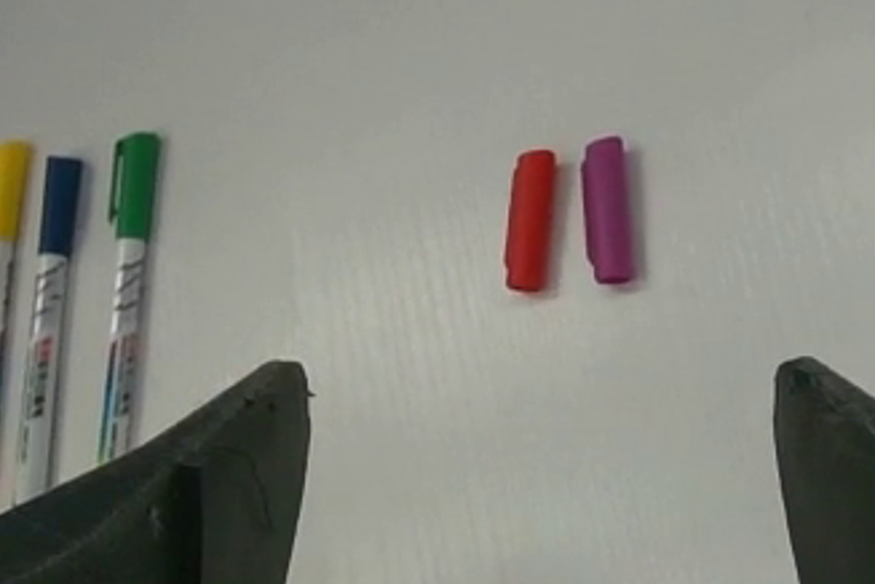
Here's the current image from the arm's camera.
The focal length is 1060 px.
If someone named the wrong side of the green cap @ column 135, row 151 for the purple cap @ column 603, row 162 from the camera's view, which side would a correction say: right or left? -> right
Which of the two gets the smaller horizontal pixel coordinate, the red cap @ column 539, row 170 or the blue-capped pen @ column 62, row 178? -> the blue-capped pen
If I tell you to grab whichever is farther right in the image, which do you take, the red cap @ column 539, row 170 or the green cap @ column 135, row 151? -> the red cap
To push the purple cap @ column 603, row 162 aside, should the gripper travel along the left or right part of the frame? -> right
The blue-capped pen @ column 62, row 178 would end up on which side, right or left, if the picture were turned through 360°? -> left
Suppose the image were accidentally flipped top-to-bottom. On which side of centre would the yellow-capped pen @ column 9, row 162 then be, left or right? -> left
